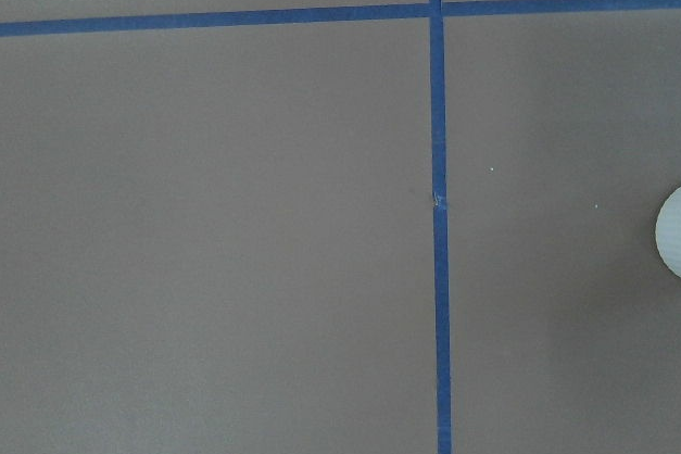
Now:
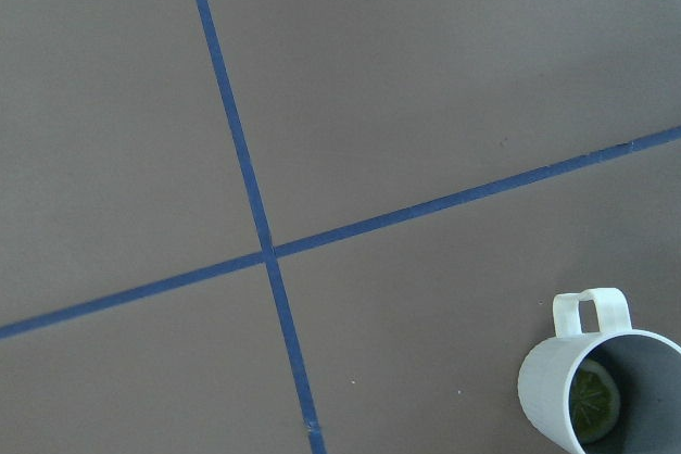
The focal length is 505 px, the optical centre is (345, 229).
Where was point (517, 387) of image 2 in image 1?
[657, 218]
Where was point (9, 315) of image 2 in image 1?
[138, 5]
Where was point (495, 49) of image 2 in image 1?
out of view
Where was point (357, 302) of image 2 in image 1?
[519, 88]
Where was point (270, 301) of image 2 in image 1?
[426, 62]
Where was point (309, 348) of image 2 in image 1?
[454, 122]
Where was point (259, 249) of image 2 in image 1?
[425, 1]
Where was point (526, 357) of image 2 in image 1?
[675, 191]
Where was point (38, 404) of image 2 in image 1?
[159, 108]
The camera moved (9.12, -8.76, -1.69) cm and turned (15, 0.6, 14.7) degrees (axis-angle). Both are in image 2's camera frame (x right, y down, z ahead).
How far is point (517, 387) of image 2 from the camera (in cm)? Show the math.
Match in image 1: (657, 218)
Lens distortion: small
Corrected for the turn = (657, 218) rotated by (-15, -0.6, -14.7) degrees = (656, 271)
Disparity in x = 656 − 517 = 139 px
Pixels from centre = 656 − 345 = 311 px
Depth = (focal length × move right − pixels from centre × move ahead) ÷ disparity = (505 × 9.12 − 311 × (-1.69)) ÷ 139 = (4605.6 − (-525.59)) ÷ 139 = 5131.19 ÷ 139 = 36.9 cm
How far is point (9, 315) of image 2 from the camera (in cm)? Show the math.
Match in image 1: (138, 5)
Lens distortion: small
Corrected for the turn = (138, 5) rotated by (-15, -0.6, -14.7) degrees = (114, 203)
Disparity in y = 203 − 315 = -112 px
Pixels from centre = 203 − 229 = -26 px
Depth = (focal length × move down − pixels from centre × move ahead) ÷ disparity = (505 × (-8.76) − (-26) × (-1.69)) ÷ (-112) = (-4423.8 − 43.94) ÷ (-112) = -4467.74 ÷ (-112) = 39.9 cm
